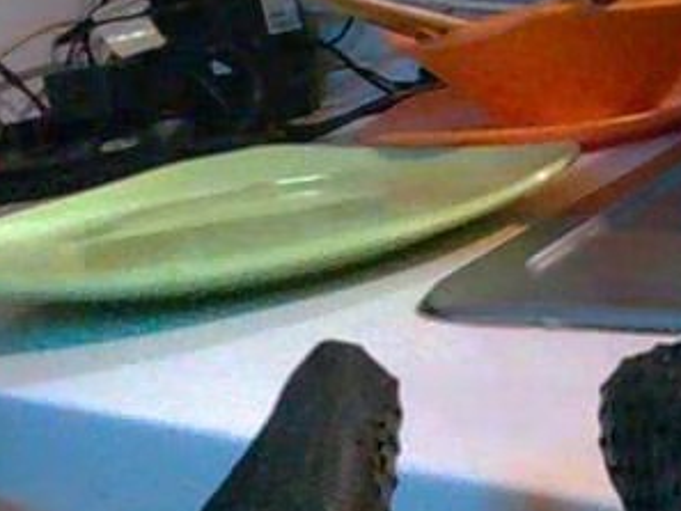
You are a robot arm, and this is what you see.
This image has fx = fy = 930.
From the lens, the surface at (x=95, y=473) is about 24cm away.
The estimated depth of the surface at (x=374, y=282) from the camera is 27cm.
The camera's distance to the surface at (x=583, y=239) comes out to 28cm.
The surface at (x=480, y=509) lies at roughly 16cm from the camera.
